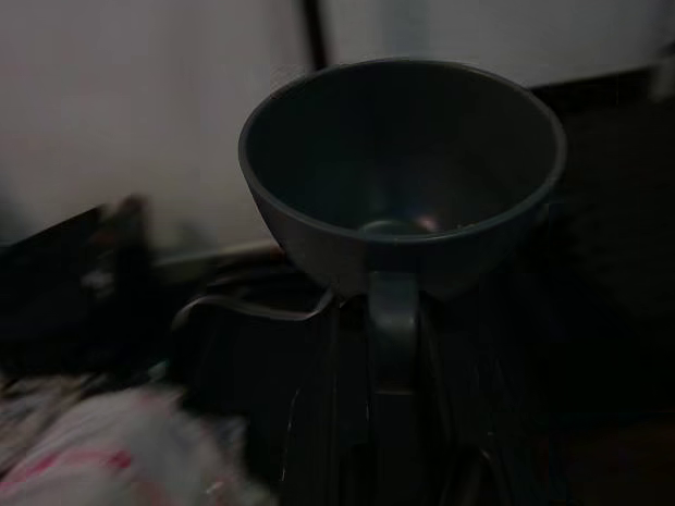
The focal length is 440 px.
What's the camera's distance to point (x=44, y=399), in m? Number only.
1.047

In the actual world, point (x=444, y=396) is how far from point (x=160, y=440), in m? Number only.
0.738

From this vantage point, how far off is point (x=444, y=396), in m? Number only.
0.073

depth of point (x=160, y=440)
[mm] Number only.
696

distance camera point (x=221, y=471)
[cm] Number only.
73.5

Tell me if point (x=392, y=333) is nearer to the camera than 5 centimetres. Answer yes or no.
no

